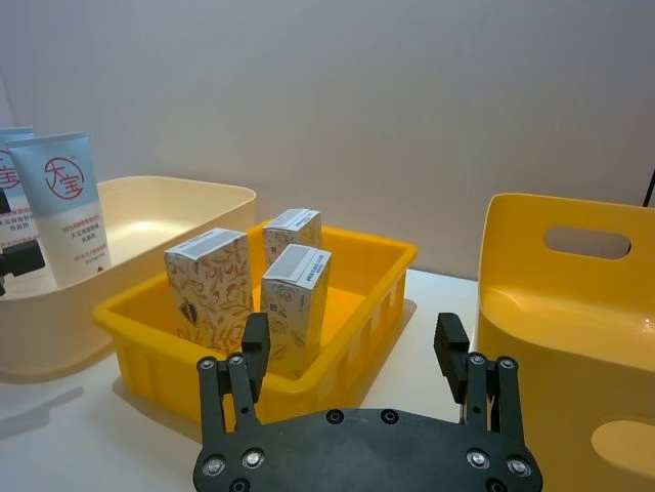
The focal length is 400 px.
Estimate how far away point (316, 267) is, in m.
0.286
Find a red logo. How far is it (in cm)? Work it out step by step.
Location: (64, 181)
Endpoints: (51, 190), (76, 165)
Apparent size = sqrt((76 - 51)**2 + (190 - 165)**2) = 35 px
Actual size ~ 3.1 cm
Depth = focal length * actual size / apparent size = 400 * 3.1 / 35 = 35.4 cm
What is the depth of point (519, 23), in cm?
39.0
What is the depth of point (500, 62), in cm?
40.7
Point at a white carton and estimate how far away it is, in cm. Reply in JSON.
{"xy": [294, 284], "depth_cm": 26.0}
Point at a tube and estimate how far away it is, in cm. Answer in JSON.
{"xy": [53, 164], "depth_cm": 34.6}
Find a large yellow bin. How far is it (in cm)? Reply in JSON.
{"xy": [574, 315], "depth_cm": 43.1}
